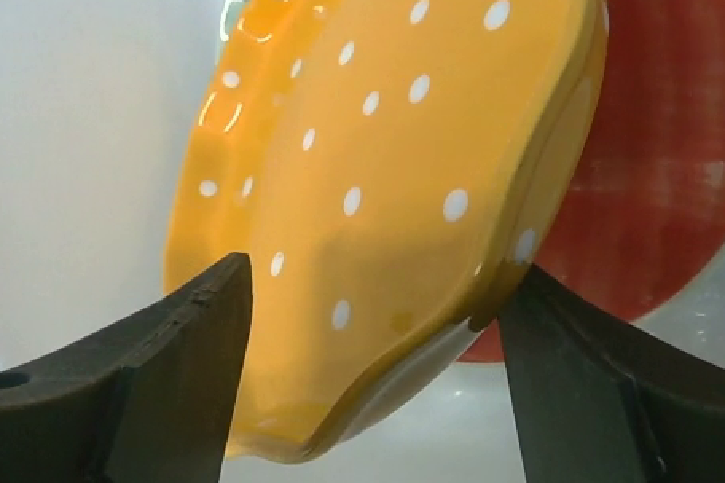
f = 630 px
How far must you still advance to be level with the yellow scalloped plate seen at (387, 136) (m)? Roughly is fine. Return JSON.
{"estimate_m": 0.04}
